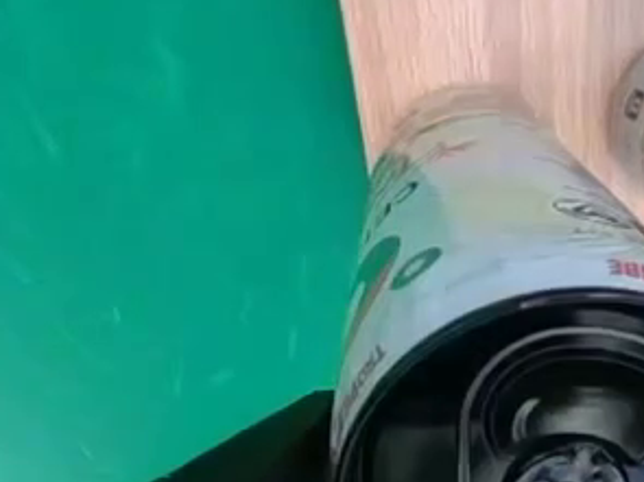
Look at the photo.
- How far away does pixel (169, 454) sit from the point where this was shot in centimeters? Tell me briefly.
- It's roughly 31.9 cm from the lens.
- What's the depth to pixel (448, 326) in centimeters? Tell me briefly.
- 7.6 cm from the camera.
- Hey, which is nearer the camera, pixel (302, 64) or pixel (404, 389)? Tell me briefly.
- Pixel (404, 389) is the nearer one.
